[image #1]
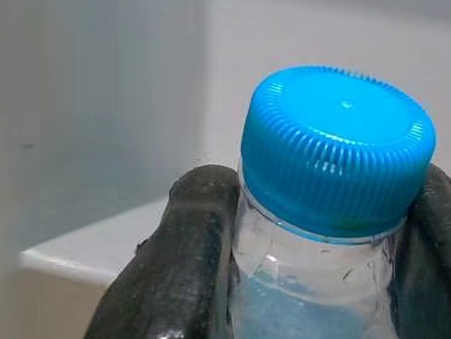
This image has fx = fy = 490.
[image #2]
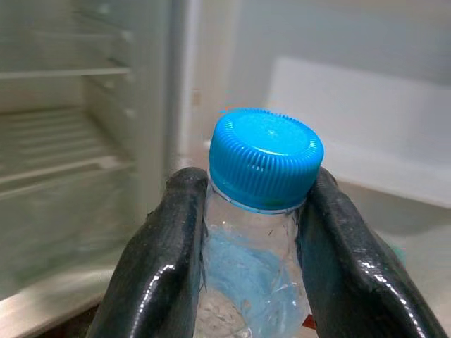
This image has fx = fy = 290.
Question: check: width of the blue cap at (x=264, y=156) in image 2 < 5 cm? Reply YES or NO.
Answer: YES

